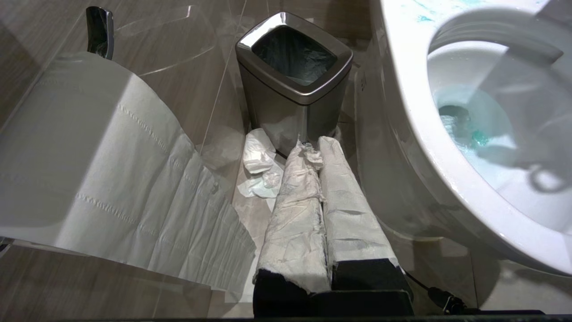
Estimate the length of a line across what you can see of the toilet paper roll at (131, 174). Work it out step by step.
True span ≈ 9.7 cm
Edges: (111, 260), (152, 90)
Apparent span = √((152 - 111)² + (260 - 90)²) = 175 px
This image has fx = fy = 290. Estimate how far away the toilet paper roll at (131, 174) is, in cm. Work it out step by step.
Distance = focal length × true span / apparent span = 290 × 9.7 / 175 = 16.1 cm
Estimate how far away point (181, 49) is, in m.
0.39
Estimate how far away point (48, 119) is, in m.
0.13
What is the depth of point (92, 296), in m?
0.27
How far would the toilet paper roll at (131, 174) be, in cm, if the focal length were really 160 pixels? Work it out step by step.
Distance = focal length × true span / apparent span = 160 × 9.7 / 175 = 8.9 cm
